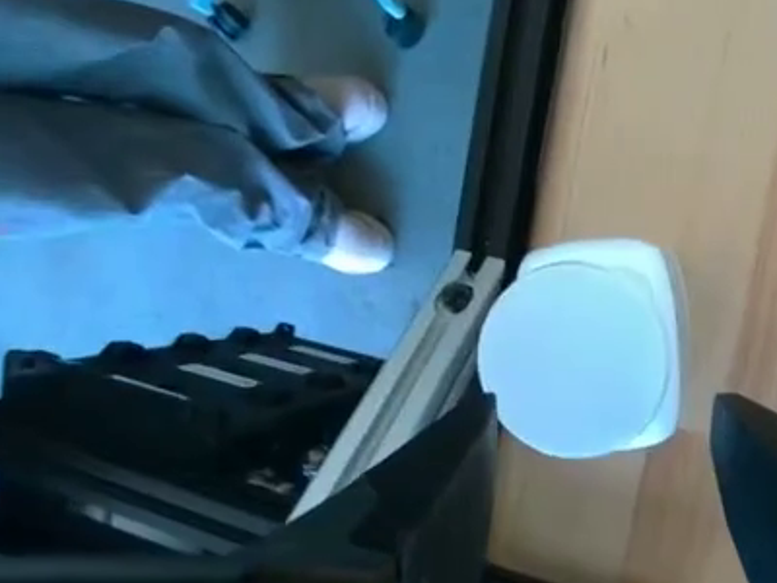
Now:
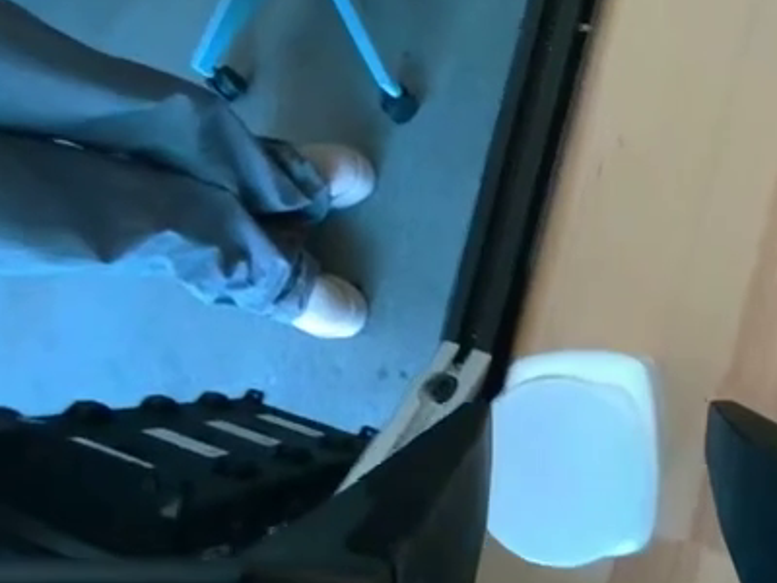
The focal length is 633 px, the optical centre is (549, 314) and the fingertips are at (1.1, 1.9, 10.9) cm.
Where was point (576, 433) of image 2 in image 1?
[587, 319]
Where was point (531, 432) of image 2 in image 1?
[540, 321]
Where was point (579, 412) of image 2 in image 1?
[591, 300]
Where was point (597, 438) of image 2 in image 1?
[608, 322]
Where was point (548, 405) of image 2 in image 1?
[558, 292]
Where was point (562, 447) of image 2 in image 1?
[573, 335]
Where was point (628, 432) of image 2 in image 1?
[643, 318]
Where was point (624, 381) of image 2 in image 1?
[639, 266]
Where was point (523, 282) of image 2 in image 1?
[533, 192]
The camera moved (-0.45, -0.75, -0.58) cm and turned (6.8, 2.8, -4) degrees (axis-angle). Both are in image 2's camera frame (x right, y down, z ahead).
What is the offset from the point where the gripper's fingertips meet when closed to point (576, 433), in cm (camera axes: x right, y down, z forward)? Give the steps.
In image 1: (587, 319)
Lens distortion: small
Without the rotation = (587, 319) rotated by (-6.8, -2.8, 4) degrees = (553, 396)
Shift in y = 396 - 433 = -37 px
Pixels from centre = 396 - 314 = 82 px
Depth = (focal length * move down - pixels from centre * move ahead) / shift = (633 * (-0.75) - 82 * (-0.58)) / (-37) = (-474.75 - (-47.56)) / (-37) = -427.19 / (-37) = 11.5 cm
Right of the camera = (x - centre x) * depth / focal length = (576 - 549) * 11.5 / 633 = 0.5 cm
Down from the camera = (y - centre y) * depth / focal length = (433 - 314) * 11.5 / 633 = 2.2 cm
Offset = (right, down, depth) - fingertips = (0.5, 2.2, 11.5) - (1.1, 1.9, 10.9) = (-0.6, 0.3, 0.6) cm
Is that point where the fingertips would close? yes
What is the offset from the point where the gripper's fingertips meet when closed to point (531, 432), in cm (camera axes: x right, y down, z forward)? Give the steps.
In image 1: (540, 321)
Lens distortion: small
Without the rotation = (540, 321) rotated by (-6.8, -2.8, 4) degrees = (506, 395)
Shift in y = 395 - 432 = -37 px
Pixels from centre = 395 - 314 = 81 px
Depth = (focal length * move down - pixels from centre * move ahead) / shift = (633 * (-0.75) - 81 * (-0.58)) / (-37) = (-474.75 - (-46.98)) / (-37) = -427.77 / (-37) = 11.6 cm
Right of the camera = (x - centre x) * depth / focal length = (531 - 549) * 11.6 / 633 = -0.3 cm
Down from the camera = (y - centre y) * depth / focal length = (432 - 314) * 11.6 / 633 = 2.2 cm
Offset = (right, down, depth) - fingertips = (-0.3, 2.2, 11.6) - (1.1, 1.9, 10.9) = (-1.4, 0.3, 0.7) cm
Is that point where the fingertips would close? maybe
